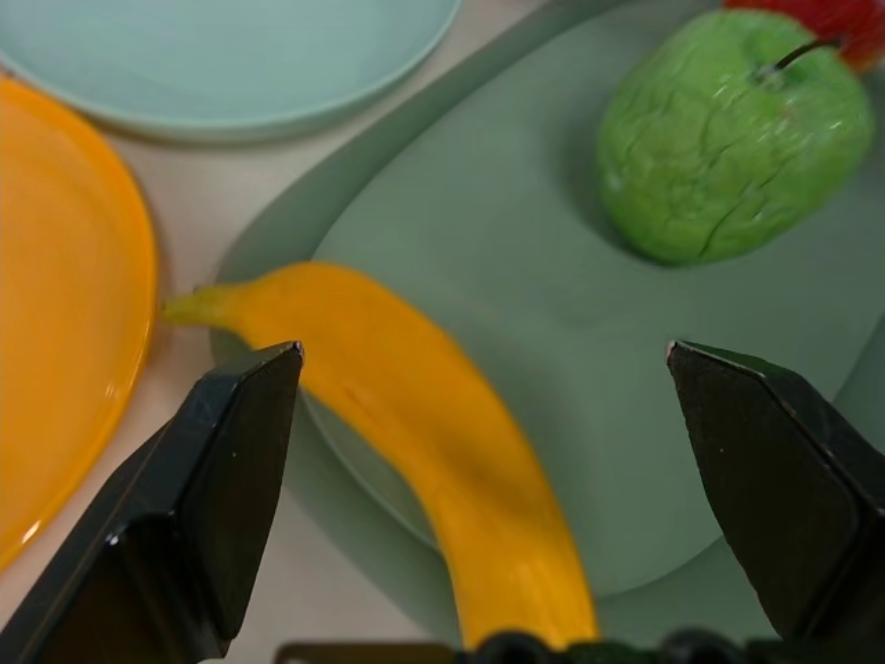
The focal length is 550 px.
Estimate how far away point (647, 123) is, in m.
0.155
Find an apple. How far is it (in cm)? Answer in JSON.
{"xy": [741, 123], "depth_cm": 14.0}
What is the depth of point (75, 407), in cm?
14.6
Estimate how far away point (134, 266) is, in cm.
16.0
